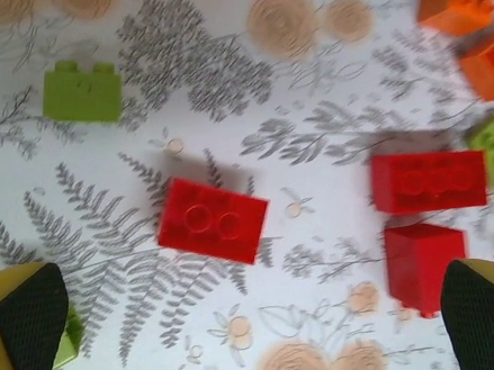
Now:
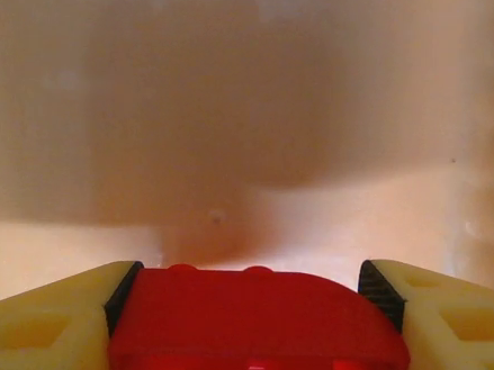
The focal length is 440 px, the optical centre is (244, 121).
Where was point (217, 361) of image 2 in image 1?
out of view
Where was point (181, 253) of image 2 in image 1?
out of view
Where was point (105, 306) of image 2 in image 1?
on the gripper
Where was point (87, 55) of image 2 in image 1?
out of view
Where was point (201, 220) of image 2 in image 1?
out of view
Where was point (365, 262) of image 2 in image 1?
on the gripper
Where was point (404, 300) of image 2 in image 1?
on the gripper
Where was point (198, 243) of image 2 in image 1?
out of view
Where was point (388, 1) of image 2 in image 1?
out of view
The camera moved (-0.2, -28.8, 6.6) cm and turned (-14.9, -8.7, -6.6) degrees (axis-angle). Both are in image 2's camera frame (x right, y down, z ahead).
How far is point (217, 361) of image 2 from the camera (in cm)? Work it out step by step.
Match in image 1: out of view, so can't triangulate
Estimated depth ≈ 6.4 cm
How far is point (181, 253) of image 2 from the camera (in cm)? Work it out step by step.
Match in image 1: out of view, so can't triangulate
Estimated depth ≈ 11.2 cm
